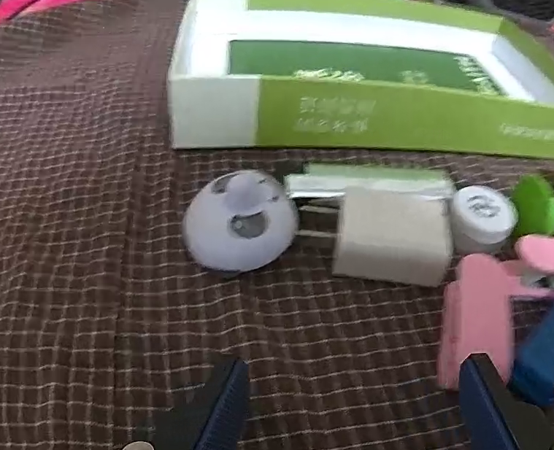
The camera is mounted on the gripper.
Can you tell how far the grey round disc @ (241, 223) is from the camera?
15.1cm
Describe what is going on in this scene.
Several small items lie on a dark brown checked cloth, including a pale round object, a white block with two prongs and something pink. An open green and white box sits behind them. Two dark gripper fingers reach in from the bottom edge.
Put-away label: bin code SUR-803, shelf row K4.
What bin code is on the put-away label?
SUR-803
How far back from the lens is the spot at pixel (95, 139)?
20.8cm
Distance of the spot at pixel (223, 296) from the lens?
14.9cm
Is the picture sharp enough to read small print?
No, the picture is soft and blurry, so small print is hard to make out.
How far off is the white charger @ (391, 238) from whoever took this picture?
15.0cm
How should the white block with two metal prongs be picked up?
Grip the block's sides, avoiding the prongs.
